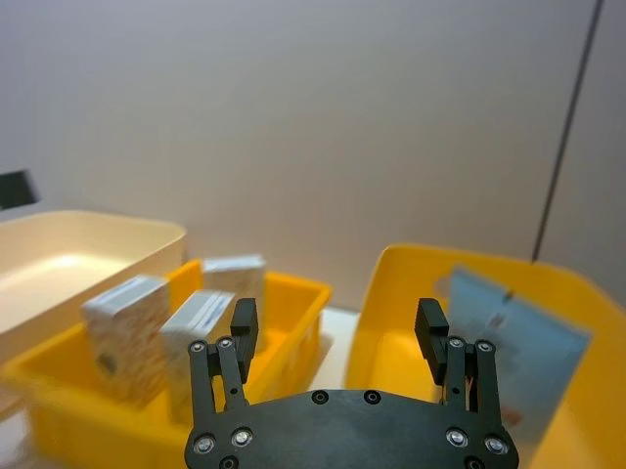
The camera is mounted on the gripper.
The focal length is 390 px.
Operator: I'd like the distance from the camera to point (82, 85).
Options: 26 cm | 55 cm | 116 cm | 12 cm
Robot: 55 cm
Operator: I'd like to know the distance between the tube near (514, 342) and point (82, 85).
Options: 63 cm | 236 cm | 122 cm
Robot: 63 cm
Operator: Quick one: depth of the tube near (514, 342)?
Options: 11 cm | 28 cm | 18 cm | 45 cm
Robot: 18 cm
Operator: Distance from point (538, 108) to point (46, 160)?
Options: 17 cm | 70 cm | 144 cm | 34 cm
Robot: 70 cm
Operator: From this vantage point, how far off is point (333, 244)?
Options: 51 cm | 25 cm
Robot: 51 cm
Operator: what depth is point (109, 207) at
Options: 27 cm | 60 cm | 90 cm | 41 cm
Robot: 60 cm
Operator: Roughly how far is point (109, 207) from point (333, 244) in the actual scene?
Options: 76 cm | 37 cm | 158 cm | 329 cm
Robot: 37 cm
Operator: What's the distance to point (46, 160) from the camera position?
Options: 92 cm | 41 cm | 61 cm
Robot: 61 cm
